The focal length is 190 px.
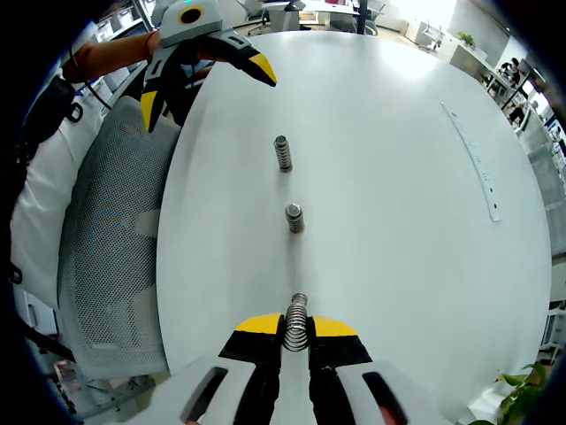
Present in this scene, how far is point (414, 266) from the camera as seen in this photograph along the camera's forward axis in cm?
19.4

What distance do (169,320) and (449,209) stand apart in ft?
1.434

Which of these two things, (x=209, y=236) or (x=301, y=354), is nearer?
(x=301, y=354)

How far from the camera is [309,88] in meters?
0.277

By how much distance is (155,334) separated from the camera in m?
0.194

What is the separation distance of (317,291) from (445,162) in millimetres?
296

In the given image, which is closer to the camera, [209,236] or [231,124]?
[209,236]

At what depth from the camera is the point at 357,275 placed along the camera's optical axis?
0.198 m

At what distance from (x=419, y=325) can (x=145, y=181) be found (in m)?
0.459

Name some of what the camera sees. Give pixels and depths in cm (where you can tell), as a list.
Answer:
- spring (296, 329): 9.4 cm
- white power strip (473, 159)
- mesh chair (106, 266)

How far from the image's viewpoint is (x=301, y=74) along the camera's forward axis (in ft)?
0.955

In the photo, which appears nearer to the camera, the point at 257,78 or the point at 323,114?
the point at 257,78

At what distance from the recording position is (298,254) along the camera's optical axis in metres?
0.209

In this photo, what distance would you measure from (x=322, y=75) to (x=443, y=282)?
1.386ft

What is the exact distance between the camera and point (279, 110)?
26.5 centimetres

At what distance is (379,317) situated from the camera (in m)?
0.184

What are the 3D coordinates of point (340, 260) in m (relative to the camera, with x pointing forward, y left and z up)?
(0.204, -0.055, -0.038)

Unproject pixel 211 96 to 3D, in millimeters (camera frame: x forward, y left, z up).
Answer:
(295, 166, 271)
